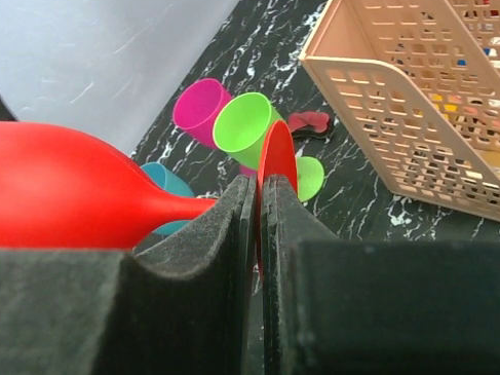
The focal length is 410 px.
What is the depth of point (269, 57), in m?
0.784
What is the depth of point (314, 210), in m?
0.566
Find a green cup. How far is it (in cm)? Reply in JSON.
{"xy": [250, 114], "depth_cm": 51.9}
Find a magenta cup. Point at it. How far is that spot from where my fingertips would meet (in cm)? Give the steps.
Where the fingertips would meet: pixel (259, 181), depth ~ 14.9 cm
Magenta cup: pixel (196, 109), depth ~ 57.8 cm
Forward = object depth - fingertip depth = 57.8 - 14.9 = 42.9 cm
Right of the fingertips ~ -11.3 cm
Down from the fingertips ~ -5.5 cm
Total distance = sqrt(forward**2 + right**2 + down**2) = sqrt(42.9**2 + (-11.3)**2 + (-5.5)**2) = 44.7 cm
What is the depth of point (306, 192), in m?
0.582
